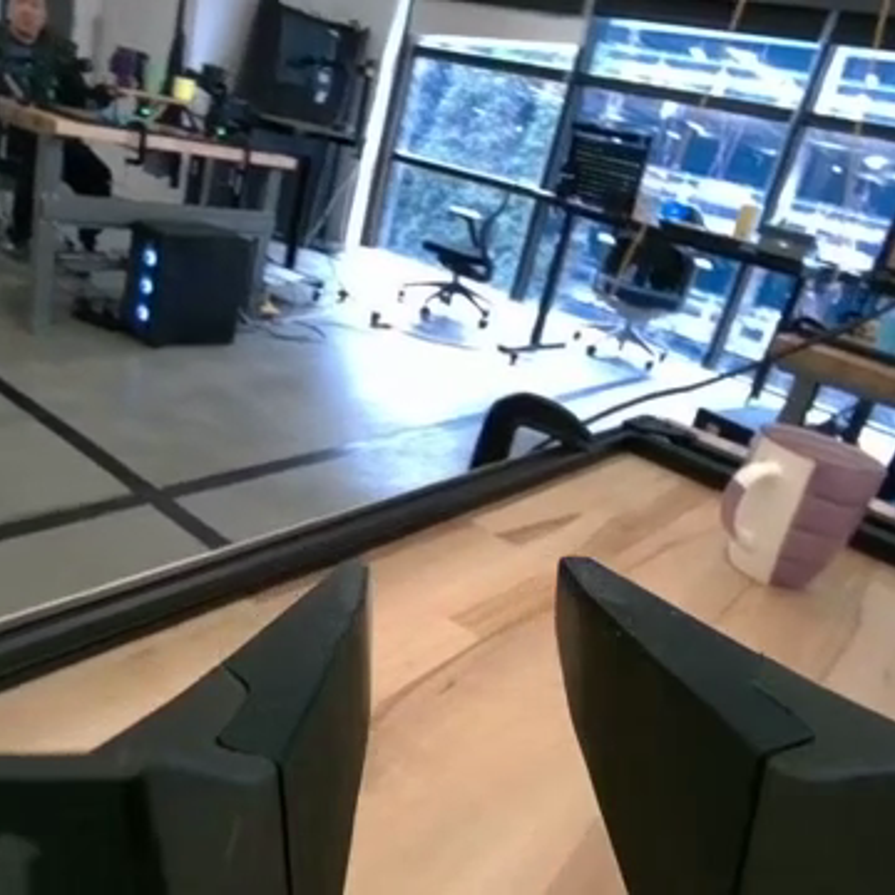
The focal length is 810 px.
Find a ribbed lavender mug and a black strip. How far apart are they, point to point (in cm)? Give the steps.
Ribbed lavender mug: pixel (806, 483), depth ≈ 54.5 cm
Black strip: pixel (55, 423), depth ≈ 244.0 cm
Offset in the image plane ≈ 129.4 cm
Depth offset = 244.0 - 54.5 = 189.5 cm
Total distance = √(offset in the image plane² + depth offset²) = √(129.4² + 189.5²) = 229.5 cm
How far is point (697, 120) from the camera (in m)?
4.271
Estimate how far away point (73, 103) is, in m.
2.930
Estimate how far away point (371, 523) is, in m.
0.505
